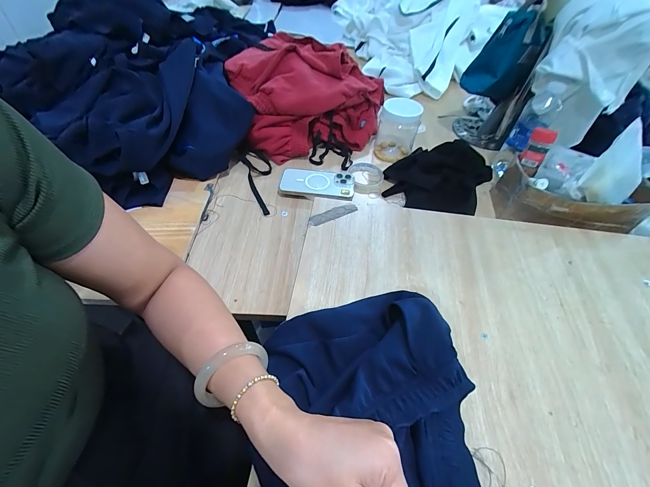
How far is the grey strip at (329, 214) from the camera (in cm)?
54.5
